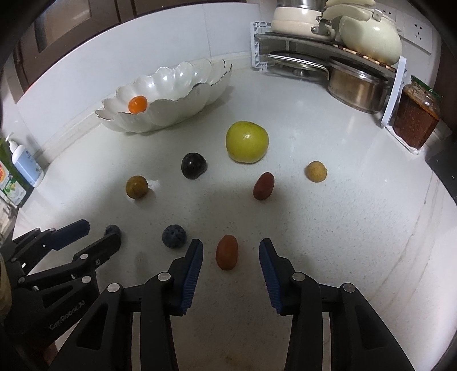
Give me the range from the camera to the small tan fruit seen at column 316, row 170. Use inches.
I'd say 6.7 inches.
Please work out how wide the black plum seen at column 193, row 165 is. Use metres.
Approximately 0.030 metres.
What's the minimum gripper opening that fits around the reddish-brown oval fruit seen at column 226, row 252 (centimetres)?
I'd estimate 1.8 centimetres.
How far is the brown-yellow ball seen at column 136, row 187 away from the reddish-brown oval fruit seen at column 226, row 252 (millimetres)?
Straight line: 124 millimetres.
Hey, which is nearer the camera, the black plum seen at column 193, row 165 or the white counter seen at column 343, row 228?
It looks like the white counter is nearer.
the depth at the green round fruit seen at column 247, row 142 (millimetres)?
175 millimetres.
